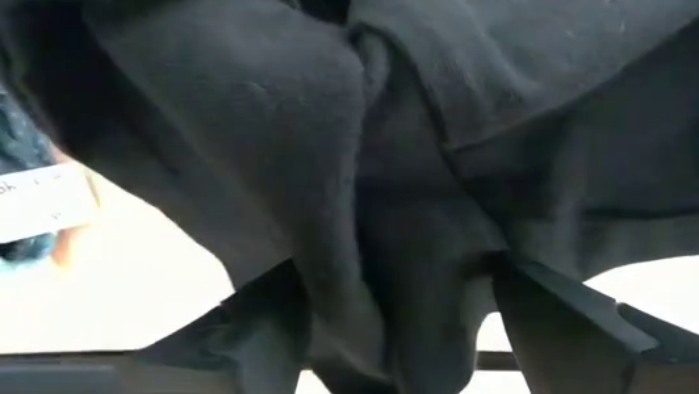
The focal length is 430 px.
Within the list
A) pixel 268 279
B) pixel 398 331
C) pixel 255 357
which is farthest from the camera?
pixel 398 331

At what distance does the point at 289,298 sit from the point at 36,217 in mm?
243

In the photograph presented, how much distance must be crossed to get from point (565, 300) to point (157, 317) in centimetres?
25.1

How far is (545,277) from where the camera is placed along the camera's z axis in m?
0.08

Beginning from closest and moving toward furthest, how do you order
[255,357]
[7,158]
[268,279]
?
[255,357] → [268,279] → [7,158]

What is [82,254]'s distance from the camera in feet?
0.88

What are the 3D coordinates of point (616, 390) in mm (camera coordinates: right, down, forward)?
(39, 28, 59)

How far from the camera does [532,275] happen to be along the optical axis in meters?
0.08

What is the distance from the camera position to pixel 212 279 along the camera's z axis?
0.884 feet

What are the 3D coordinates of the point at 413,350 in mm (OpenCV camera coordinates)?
(17, 40, 111)

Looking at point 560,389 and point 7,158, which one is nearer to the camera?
point 560,389

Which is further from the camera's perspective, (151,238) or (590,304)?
(151,238)

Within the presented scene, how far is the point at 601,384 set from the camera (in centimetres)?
6.3

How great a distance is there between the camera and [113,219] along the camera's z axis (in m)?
0.27

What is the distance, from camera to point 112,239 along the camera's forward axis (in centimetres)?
27.1

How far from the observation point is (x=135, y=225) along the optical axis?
0.27 m

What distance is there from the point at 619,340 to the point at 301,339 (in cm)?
6.0

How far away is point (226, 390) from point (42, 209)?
25.9 centimetres

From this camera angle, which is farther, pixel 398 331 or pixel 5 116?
pixel 5 116

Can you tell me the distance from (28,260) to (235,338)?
0.859ft

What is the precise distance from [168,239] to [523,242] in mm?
222

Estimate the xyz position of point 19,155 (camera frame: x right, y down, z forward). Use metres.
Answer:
(-0.192, -0.024, 0.259)

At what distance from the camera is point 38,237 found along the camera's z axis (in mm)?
264
